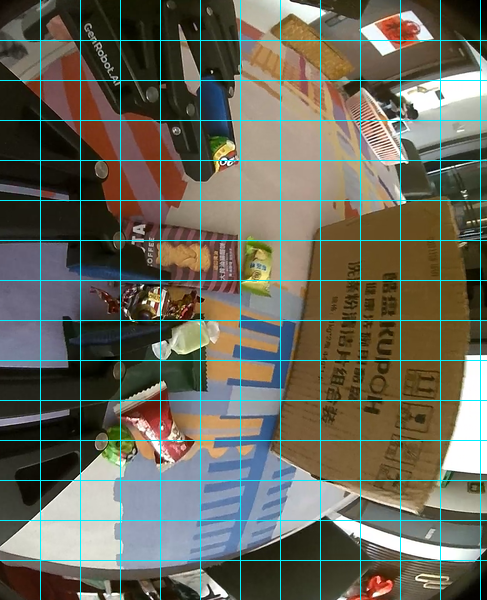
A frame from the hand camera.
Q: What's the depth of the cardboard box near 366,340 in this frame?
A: 6.1 inches
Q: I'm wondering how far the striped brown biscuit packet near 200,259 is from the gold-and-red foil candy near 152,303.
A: 2.1 inches
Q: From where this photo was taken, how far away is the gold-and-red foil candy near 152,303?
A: 4.4 inches
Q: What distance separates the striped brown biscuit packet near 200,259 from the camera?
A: 6.1 inches
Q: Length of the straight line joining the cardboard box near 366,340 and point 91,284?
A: 7.3 inches
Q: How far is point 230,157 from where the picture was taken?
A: 4.7 inches
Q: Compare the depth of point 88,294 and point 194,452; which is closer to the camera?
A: point 88,294
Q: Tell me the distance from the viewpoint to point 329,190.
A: 11.1 inches
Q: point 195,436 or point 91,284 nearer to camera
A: point 91,284
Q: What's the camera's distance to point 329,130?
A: 12.8 inches
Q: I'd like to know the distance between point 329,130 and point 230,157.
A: 13.4 inches
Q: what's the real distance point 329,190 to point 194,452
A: 13.0 inches
